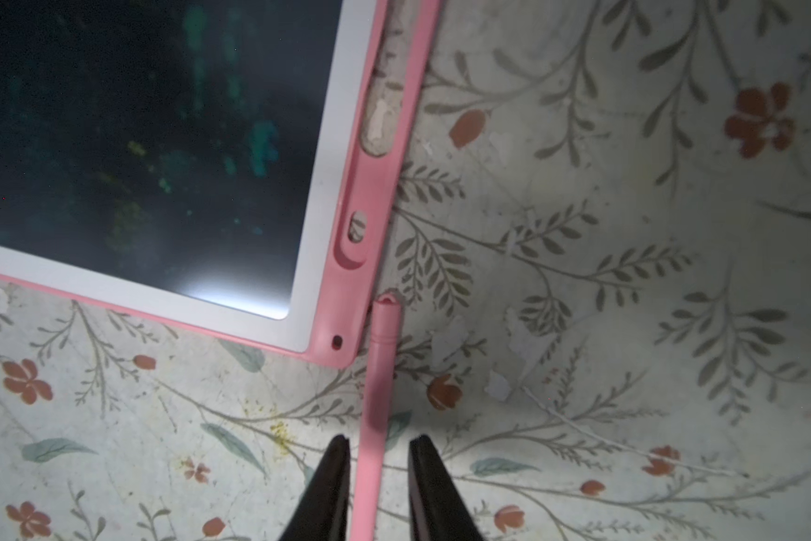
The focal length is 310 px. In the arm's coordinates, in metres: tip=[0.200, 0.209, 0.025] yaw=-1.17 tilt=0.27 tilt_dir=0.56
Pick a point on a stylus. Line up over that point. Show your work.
Stylus: pixel (378, 368)
Where the gripper would land: (387, 430)
Offset right in the picture: about -0.002 m
Offset up in the picture: about 0.020 m
Picture right, in the arm's axes = (cos(yaw), sin(yaw)) = (cos(-1.17), sin(-1.17)) = (0.390, -0.921)
Picture up, in the arm's axes = (-sin(yaw), cos(yaw)) = (0.921, 0.390)
Move = offset right * picture right + offset up * picture up = -0.002 * (0.390, -0.921) + 0.020 * (0.921, 0.390) = (0.018, 0.010) m
Target = tip + move = (0.200, 0.209) + (0.018, 0.010) = (0.218, 0.219) m
Distance to move = sqrt(0.018^2 + 0.010^2) = 0.021 m
Lined up to begin with (within 0.02 m)? 0.021 >= 0.02, so no
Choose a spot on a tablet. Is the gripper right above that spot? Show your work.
Tablet: pixel (372, 188)
Where the gripper would land: (387, 430)
Offset right in the picture: about -0.005 m
Offset up in the picture: about 0.073 m
Picture right, in the arm's axes = (cos(yaw), sin(yaw)) = (cos(-1.17), sin(-1.17)) = (0.390, -0.921)
Picture up, in the arm's axes = (-sin(yaw), cos(yaw)) = (0.921, 0.390)
Move = offset right * picture right + offset up * picture up = -0.005 * (0.390, -0.921) + 0.073 * (0.921, 0.390) = (0.065, 0.033) m
Target = tip + move = (0.200, 0.209) + (0.065, 0.033) = (0.265, 0.242) m
Distance to move = sqrt(0.065^2 + 0.033^2) = 0.073 m
Lined up (within 0.02 m)? 0.073 >= 0.02, so no
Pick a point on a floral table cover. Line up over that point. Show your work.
Floral table cover: pixel (628, 412)
Where the gripper would land: (387, 430)
Offset right in the picture: about 0.083 m
Offset up in the picture: about 0.004 m
Picture right, in the arm's axes = (cos(yaw), sin(yaw)) = (cos(-1.17), sin(-1.17)) = (0.390, -0.921)
Picture up, in the arm's axes = (-sin(yaw), cos(yaw)) = (0.921, 0.390)
Move = offset right * picture right + offset up * picture up = 0.083 * (0.390, -0.921) + 0.004 * (0.921, 0.390) = (0.036, -0.075) m
Target = tip + move = (0.200, 0.209) + (0.036, -0.075) = (0.236, 0.134) m
Distance to move = sqrt(0.036^2 + (-0.075)^2) = 0.083 m
Lined up to begin with (within 0.02 m)? 0.083 >= 0.02, so no
